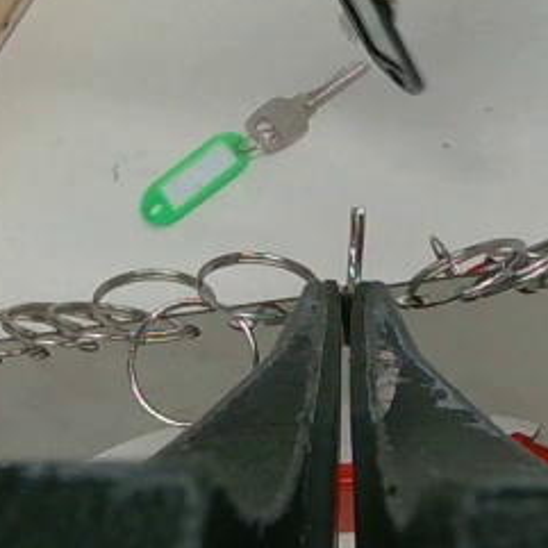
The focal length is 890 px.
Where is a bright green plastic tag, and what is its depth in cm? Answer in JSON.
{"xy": [223, 158], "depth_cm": 33.9}
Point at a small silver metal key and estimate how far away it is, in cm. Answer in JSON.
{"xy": [280, 123], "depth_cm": 34.1}
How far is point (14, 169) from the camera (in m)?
0.377
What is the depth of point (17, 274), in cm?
34.0
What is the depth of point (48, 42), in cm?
42.7
